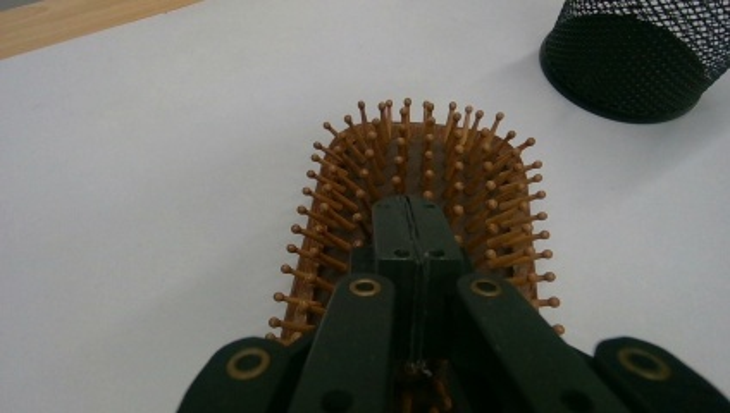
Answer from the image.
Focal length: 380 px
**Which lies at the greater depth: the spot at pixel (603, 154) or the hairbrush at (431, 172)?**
spot at pixel (603, 154)

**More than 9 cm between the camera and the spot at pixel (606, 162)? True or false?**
True

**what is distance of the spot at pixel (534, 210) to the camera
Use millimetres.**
161

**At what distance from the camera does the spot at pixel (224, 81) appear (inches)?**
7.9

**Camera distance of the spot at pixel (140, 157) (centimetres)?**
17.5

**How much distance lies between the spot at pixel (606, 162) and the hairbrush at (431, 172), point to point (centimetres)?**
10.2

